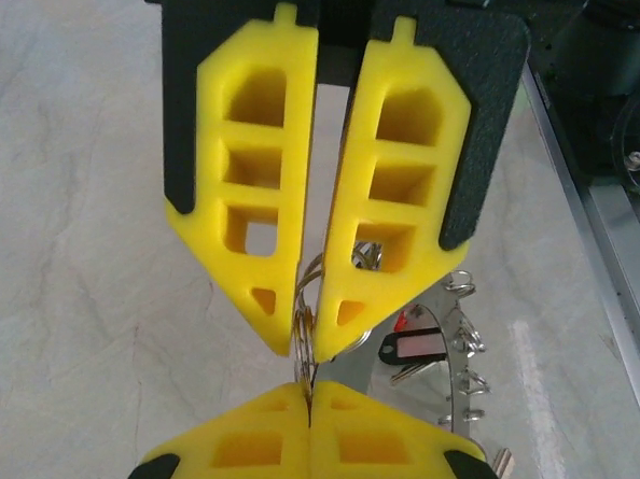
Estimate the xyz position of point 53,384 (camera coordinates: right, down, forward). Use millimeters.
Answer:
(-161, 88, 247)

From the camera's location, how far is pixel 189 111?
7.4 centimetres

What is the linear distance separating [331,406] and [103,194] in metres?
0.319

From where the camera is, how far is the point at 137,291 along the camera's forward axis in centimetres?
28.0

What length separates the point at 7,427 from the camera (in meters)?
0.234

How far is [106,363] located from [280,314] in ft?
0.714

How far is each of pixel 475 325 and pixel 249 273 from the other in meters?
0.198

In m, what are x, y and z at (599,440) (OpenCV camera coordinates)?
(0.136, 0.098, 0.206)

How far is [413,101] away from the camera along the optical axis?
77 mm

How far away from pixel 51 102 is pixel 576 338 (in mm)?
491

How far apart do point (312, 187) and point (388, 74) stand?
0.246 metres

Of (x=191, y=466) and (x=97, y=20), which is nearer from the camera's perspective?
(x=191, y=466)

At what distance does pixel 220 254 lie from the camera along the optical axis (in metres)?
0.081

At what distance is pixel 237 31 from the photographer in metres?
0.071

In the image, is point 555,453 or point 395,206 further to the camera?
point 555,453

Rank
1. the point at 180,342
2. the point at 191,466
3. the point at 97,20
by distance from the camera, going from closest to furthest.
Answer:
the point at 191,466
the point at 180,342
the point at 97,20

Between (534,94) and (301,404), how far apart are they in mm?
362

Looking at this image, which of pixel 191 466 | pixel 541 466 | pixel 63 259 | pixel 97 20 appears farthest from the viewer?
pixel 97 20

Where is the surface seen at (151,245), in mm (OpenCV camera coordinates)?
(-122, 5, 301)

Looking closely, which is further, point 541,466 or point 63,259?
point 63,259

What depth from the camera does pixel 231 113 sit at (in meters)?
0.079

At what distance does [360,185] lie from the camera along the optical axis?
0.077 m

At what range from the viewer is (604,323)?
239 millimetres
